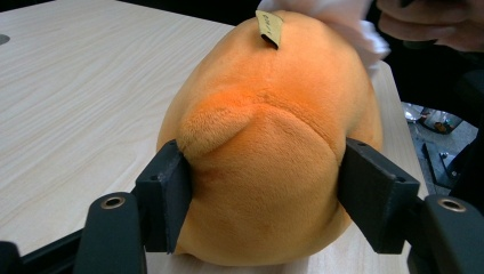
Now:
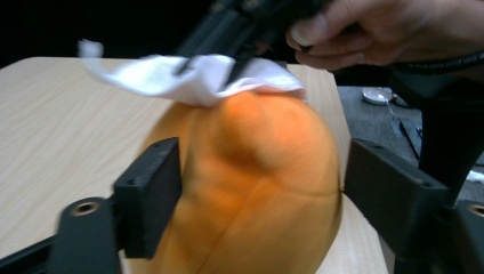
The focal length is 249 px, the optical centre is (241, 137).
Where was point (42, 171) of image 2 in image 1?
[98, 97]
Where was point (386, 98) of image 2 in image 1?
[413, 117]
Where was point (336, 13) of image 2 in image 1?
out of view
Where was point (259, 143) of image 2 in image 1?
moved
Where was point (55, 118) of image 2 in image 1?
[110, 52]
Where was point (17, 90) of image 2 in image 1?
[74, 21]
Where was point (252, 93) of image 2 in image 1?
moved
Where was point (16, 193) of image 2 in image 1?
[74, 110]
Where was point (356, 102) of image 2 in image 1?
hidden
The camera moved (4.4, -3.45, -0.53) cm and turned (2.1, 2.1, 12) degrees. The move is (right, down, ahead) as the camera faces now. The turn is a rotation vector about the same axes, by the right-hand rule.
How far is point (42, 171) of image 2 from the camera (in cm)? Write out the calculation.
Match in image 1: (98, 97)
Lens distortion: small
Without the rotation = (98, 97) rotated by (-2.1, -2.1, -12) degrees = (82, 138)
Shift in x = 82 − 42 = 40 px
Pixels from centre = 82 − 241 = -159 px
Depth = (focal length × move right − pixels from centre × move ahead) / shift = (249 × 4.4 − (-159) × (-0.53)) / 40 = (1095.6 − 84.27) / 40 = 1011.33 / 40 = 25.3 cm
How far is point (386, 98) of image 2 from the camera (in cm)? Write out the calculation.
Match in image 1: (413, 117)
Lens distortion: small
Without the rotation = (413, 117) rotated by (-2.1, -2.1, -12) degrees = (392, 93)
Shift in x = 392 − 386 = 6 px, too small to triangulate
Depth ≈ 152.1 cm
